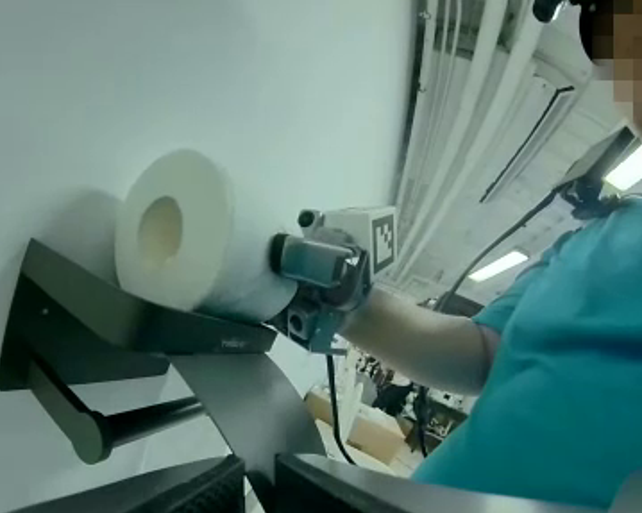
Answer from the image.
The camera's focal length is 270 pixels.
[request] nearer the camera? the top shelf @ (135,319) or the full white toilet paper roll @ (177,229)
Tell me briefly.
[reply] the top shelf
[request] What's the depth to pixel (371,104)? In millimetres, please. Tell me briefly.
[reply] The camera is 781 mm from pixel (371,104).
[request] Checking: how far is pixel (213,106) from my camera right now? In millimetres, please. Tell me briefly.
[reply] 215 mm from the camera.
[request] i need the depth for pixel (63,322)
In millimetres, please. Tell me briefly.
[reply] About 120 mm from the camera.
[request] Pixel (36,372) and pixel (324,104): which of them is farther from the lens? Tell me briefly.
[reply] Pixel (324,104) is the more distant one.
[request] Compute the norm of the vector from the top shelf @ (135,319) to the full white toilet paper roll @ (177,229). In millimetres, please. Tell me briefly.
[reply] Looks like 76 mm.
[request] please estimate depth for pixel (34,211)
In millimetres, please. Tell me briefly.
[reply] Maybe 96 mm.
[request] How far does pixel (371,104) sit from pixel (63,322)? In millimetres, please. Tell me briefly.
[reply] Approximately 870 mm.
